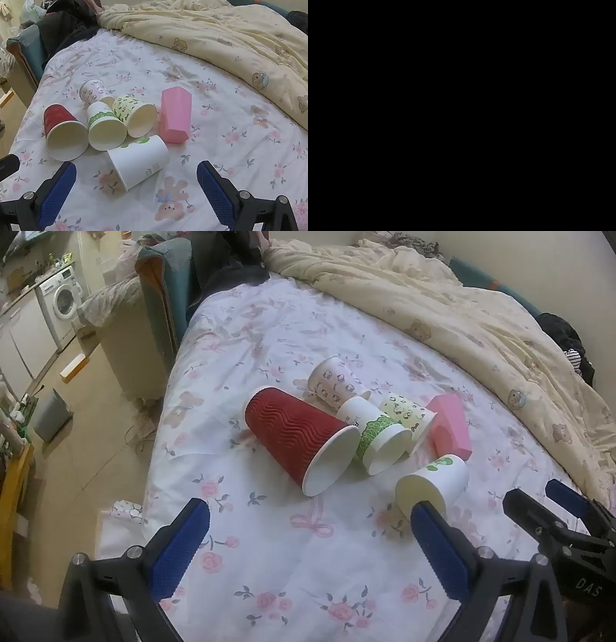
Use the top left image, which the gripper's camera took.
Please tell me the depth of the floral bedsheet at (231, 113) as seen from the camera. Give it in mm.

Around 296 millimeters

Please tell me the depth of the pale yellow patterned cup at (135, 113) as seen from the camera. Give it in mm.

Around 266 millimeters

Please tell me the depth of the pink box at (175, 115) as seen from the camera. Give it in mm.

Around 268 millimeters

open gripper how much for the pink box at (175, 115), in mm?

Around 58 millimeters

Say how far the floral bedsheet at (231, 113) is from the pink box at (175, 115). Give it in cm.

Around 14.2 centimeters

